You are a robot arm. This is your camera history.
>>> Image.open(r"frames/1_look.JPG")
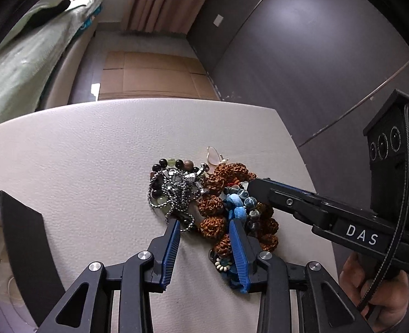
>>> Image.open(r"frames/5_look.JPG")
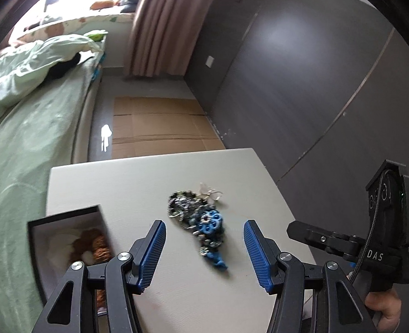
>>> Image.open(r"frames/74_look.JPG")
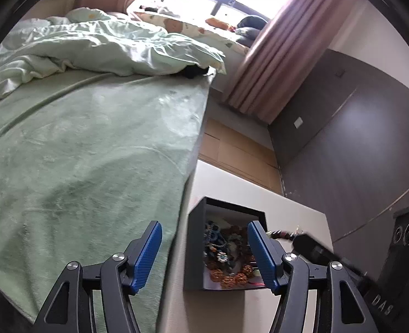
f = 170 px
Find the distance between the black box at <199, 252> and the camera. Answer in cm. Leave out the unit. 17
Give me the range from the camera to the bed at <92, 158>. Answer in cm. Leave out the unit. 23
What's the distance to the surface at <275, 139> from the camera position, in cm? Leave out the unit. 152
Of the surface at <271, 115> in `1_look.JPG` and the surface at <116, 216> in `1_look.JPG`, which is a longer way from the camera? surface at <271, 115> in `1_look.JPG`
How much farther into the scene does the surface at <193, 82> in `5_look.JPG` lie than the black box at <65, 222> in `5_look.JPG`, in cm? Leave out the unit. 126
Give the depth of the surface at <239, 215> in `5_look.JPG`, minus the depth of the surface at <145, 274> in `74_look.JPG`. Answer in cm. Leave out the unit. 20
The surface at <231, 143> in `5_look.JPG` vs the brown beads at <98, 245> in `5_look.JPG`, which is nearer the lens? brown beads at <98, 245> in `5_look.JPG`
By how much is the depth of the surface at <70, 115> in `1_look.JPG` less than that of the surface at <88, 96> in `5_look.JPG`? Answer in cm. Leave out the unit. 49
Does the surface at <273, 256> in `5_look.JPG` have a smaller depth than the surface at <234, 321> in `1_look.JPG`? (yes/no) Yes.
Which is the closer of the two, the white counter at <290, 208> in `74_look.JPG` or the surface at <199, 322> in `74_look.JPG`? surface at <199, 322> in `74_look.JPG`
